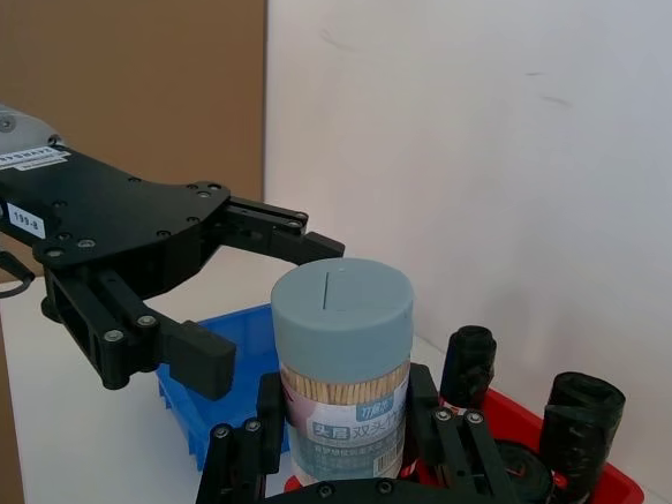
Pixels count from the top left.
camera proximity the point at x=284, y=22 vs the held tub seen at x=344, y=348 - the held tub seen at x=344, y=348
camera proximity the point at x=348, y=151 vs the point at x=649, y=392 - the point at x=649, y=392
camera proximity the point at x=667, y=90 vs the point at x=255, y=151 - the point at x=667, y=90
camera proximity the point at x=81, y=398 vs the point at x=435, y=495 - the point at x=435, y=495
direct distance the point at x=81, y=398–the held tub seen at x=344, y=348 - 0.484 meters
